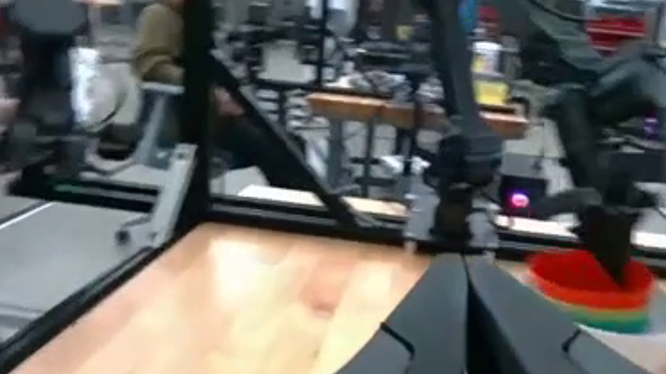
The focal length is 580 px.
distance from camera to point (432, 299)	0.083m
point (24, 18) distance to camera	0.782m
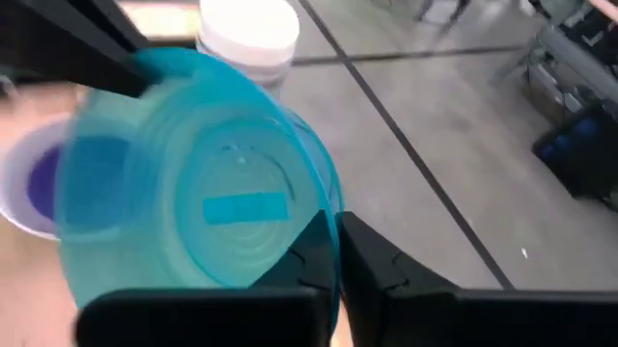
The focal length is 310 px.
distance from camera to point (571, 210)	2.023m
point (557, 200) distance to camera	2.050m
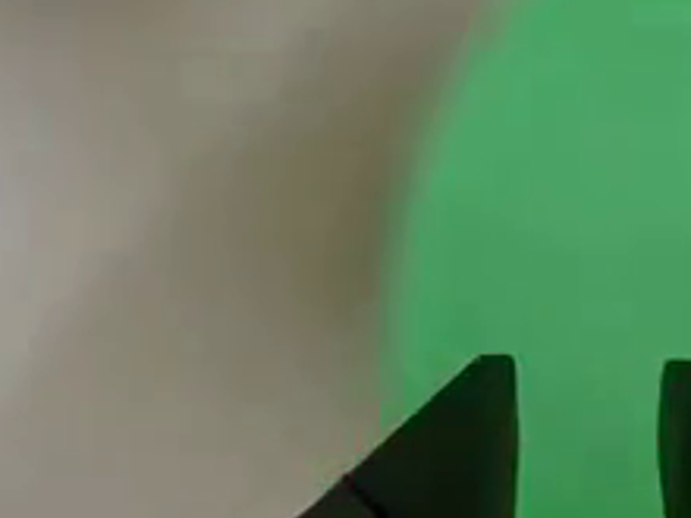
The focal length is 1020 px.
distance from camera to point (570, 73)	0.147m
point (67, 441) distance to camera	0.156m
